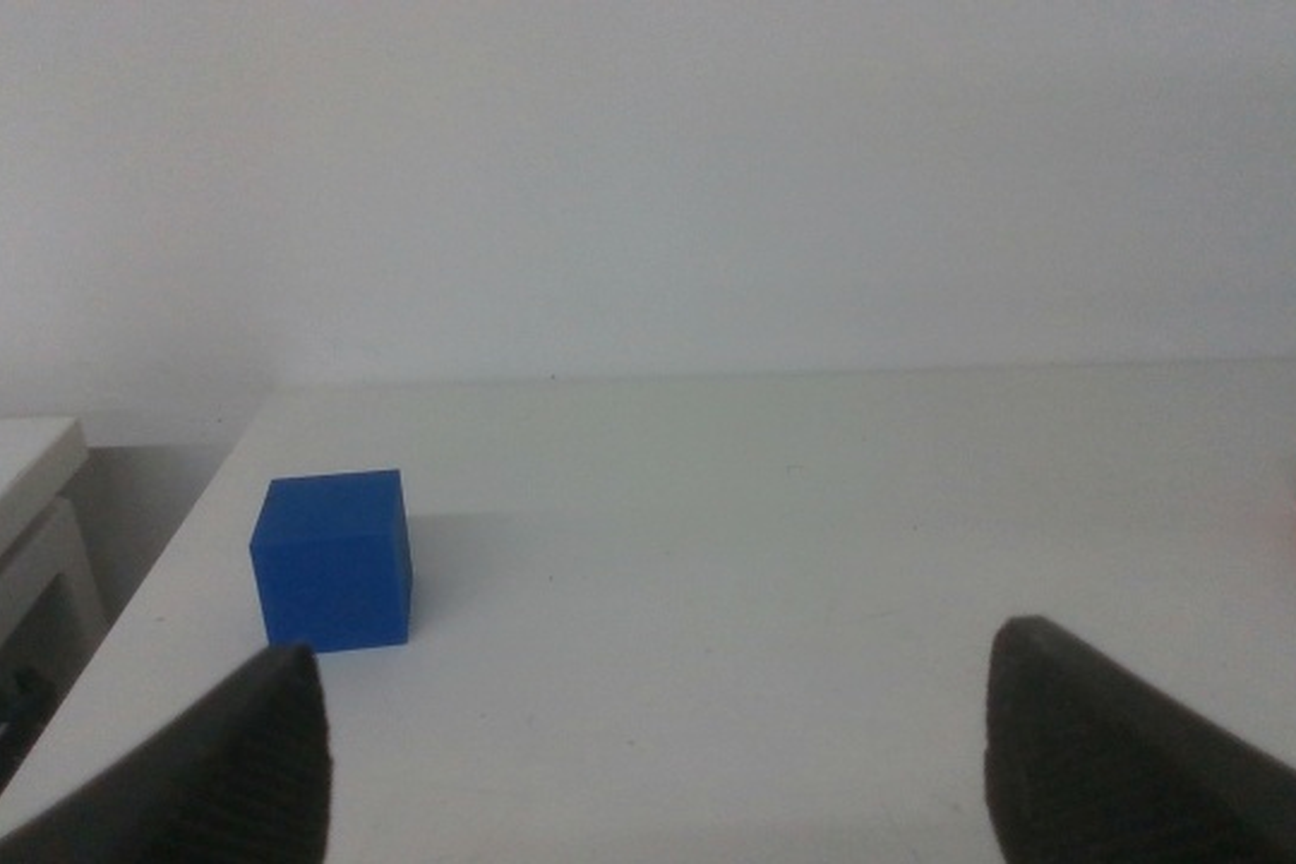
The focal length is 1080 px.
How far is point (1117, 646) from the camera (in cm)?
40.9
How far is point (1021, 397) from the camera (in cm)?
61.5
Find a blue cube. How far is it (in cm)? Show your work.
Position in the image: (330, 536)
Endpoints: (322, 477), (340, 648)
Apparent size = √((340 − 322)² + (648 − 477)²) = 172 px
Physical size ≈ 6.8 cm
Distance from the camera = focal length × physical size ÷ apparent size = 1080 × 6.8 ÷ 172 = 42.7 cm
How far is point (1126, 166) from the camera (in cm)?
60.0
